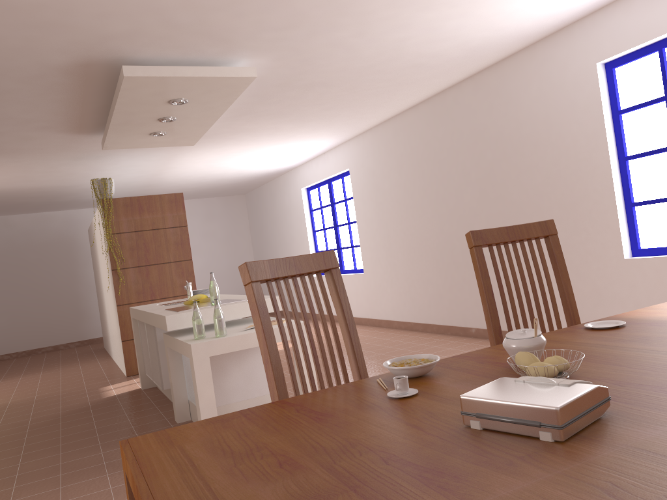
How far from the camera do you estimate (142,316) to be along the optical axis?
4.77 meters

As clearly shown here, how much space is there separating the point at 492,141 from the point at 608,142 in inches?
47.9

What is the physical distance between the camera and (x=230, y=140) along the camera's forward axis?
21.9ft

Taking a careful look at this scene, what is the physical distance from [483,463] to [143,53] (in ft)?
11.9

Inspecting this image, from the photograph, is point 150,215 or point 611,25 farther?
point 150,215

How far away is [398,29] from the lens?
395cm

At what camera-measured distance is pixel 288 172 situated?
31.9 ft

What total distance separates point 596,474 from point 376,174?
6572 mm

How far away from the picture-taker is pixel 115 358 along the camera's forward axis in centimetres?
762

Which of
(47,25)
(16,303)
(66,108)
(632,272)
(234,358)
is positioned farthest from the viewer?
(16,303)

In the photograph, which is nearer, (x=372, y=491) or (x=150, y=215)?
(x=372, y=491)

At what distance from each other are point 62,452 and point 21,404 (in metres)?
2.29

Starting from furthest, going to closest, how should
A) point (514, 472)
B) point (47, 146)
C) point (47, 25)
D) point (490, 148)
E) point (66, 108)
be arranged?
point (47, 146)
point (490, 148)
point (66, 108)
point (47, 25)
point (514, 472)

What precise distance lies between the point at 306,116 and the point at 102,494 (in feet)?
13.6

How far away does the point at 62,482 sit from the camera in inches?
126

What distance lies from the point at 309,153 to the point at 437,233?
9.30ft

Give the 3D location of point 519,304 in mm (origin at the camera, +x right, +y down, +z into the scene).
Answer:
(624, 183, 1939)

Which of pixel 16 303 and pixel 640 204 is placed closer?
pixel 640 204

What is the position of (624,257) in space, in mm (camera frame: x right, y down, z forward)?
(2112, 54, 4185)

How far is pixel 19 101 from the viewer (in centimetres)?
431

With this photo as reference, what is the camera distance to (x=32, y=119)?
4799 mm

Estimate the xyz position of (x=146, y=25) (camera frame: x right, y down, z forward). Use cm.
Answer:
(-108, -129, 332)

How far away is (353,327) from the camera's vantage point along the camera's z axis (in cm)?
169
